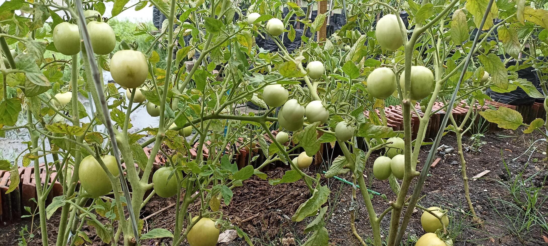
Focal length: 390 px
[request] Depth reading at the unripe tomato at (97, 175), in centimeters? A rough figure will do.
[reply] About 58 cm.
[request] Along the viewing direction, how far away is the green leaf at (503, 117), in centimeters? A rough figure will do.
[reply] About 78 cm.
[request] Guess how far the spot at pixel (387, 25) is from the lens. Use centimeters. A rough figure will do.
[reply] About 56 cm.
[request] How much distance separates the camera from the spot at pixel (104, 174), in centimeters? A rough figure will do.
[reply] About 58 cm.
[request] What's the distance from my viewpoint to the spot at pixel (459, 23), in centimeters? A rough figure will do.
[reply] About 59 cm.
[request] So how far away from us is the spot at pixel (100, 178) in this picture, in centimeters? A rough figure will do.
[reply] About 58 cm.
